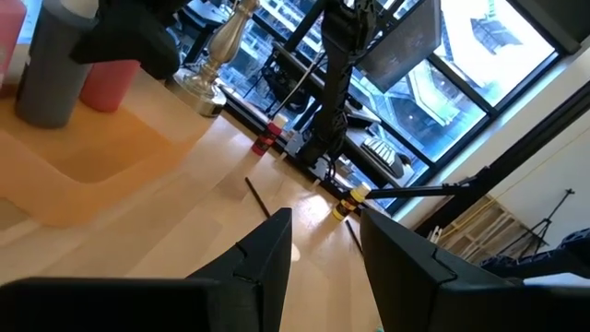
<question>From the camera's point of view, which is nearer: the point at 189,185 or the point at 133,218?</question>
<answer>point at 133,218</answer>
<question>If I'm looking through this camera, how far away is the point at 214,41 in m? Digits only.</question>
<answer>0.60</answer>
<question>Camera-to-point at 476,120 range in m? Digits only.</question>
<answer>3.36</answer>
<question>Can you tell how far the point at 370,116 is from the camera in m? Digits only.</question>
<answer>1.41</answer>
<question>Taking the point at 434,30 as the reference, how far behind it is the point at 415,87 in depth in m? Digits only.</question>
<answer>2.07</answer>
